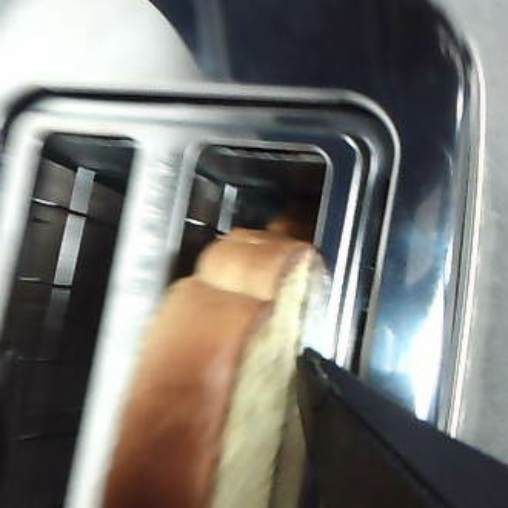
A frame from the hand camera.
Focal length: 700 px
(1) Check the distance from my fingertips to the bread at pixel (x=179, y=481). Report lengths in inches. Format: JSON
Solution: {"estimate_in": 0.5}
